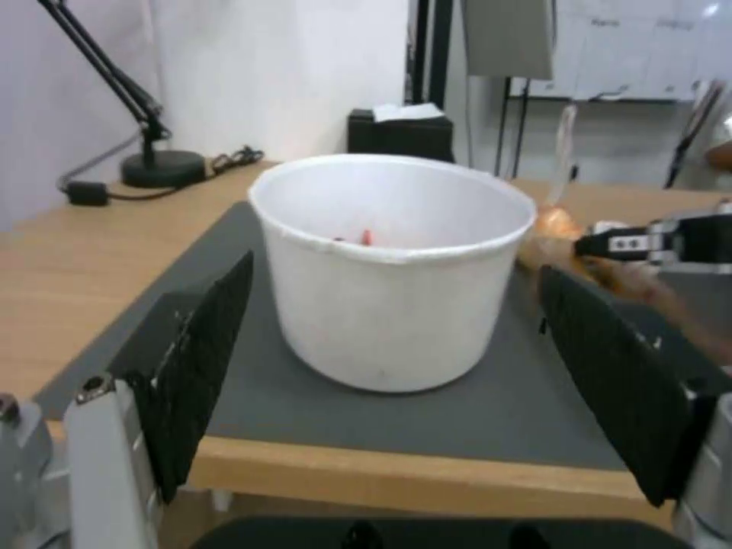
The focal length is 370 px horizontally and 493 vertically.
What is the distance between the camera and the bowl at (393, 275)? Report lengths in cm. About 21.7 cm
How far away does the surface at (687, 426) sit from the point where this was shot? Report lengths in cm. About 7.1 cm
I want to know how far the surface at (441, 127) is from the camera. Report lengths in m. About 0.656 m
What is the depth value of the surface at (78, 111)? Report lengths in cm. About 82.0 cm
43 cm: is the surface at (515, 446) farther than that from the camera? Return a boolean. False
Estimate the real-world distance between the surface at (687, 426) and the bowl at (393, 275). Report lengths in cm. About 15.5 cm
